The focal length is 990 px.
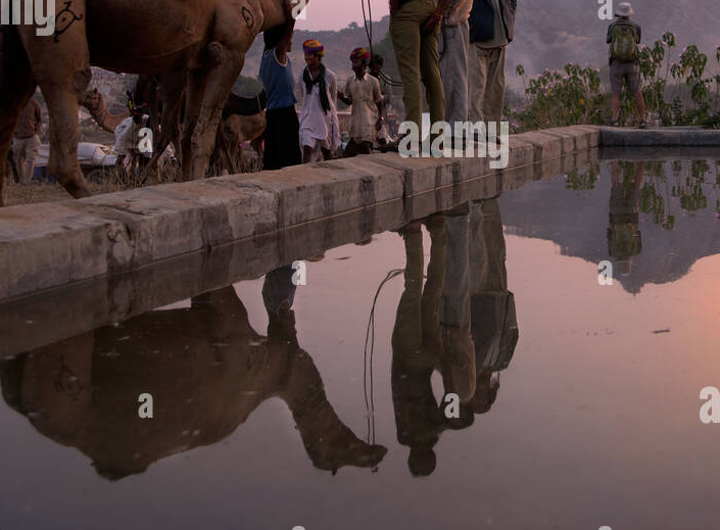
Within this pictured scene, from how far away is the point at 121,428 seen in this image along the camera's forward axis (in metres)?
2.56

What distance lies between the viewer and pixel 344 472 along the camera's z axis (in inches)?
88.8

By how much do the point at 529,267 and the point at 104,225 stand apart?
1.88 metres

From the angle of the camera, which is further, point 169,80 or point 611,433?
point 169,80

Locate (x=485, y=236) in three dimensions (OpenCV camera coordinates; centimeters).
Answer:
(70, -16, 546)

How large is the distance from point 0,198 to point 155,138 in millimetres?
2566

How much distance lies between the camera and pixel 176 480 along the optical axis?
7.34ft

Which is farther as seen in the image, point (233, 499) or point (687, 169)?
point (687, 169)

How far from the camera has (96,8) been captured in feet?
18.6

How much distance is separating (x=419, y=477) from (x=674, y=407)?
30.3 inches

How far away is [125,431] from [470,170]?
6270 millimetres

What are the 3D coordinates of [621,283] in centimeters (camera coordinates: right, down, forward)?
(110, 8, 411)

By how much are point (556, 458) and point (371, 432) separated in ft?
1.58

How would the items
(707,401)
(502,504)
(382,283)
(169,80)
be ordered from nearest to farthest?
1. (502,504)
2. (707,401)
3. (382,283)
4. (169,80)

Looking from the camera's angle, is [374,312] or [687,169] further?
[687,169]

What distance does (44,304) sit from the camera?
151 inches

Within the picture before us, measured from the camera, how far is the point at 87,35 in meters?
5.72

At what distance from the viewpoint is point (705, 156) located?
11578 millimetres

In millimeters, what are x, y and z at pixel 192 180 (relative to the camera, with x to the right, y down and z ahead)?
(-1005, -517, 6081)

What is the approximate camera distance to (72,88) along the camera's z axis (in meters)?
5.56

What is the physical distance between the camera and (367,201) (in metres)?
6.69

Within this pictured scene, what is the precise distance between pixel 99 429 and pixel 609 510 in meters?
1.28

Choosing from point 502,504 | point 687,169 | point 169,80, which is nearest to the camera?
point 502,504
